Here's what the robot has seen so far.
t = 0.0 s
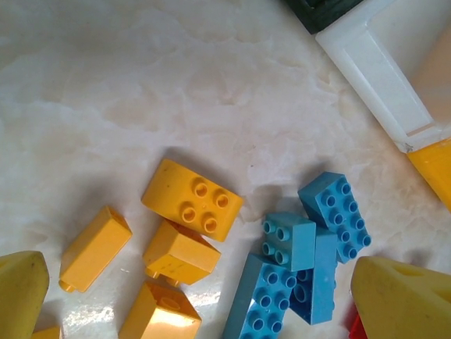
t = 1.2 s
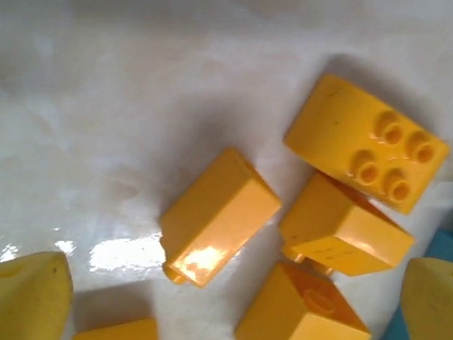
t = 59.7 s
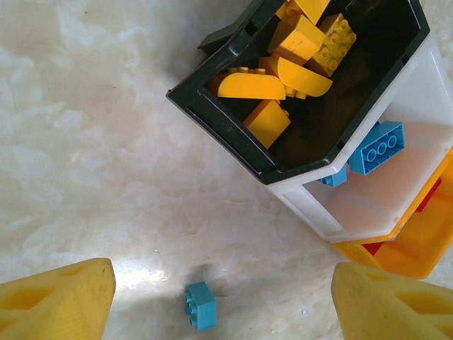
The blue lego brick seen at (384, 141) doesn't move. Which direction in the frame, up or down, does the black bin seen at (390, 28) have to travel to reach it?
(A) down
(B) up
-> A
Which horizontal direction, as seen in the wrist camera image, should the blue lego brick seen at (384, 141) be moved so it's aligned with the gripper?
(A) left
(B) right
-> A
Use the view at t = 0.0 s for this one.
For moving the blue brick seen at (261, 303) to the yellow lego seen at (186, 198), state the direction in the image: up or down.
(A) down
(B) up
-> B
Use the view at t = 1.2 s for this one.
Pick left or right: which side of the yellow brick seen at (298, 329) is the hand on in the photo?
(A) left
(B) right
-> A
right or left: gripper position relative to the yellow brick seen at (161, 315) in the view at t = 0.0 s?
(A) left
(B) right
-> B
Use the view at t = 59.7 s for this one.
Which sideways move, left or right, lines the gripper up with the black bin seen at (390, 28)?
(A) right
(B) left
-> A
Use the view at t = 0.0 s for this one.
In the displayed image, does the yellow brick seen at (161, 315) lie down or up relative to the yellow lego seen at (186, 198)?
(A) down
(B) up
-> A
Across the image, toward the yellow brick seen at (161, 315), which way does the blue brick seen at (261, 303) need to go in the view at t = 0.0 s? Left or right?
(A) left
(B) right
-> A
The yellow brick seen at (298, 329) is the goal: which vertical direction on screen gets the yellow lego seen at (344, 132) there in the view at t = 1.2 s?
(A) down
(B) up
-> A
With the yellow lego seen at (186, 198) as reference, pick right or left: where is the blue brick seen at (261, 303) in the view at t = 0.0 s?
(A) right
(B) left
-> A
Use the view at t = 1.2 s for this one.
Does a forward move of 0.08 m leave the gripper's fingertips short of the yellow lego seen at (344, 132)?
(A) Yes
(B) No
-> B
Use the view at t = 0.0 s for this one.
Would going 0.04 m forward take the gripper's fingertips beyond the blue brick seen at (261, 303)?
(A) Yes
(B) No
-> B
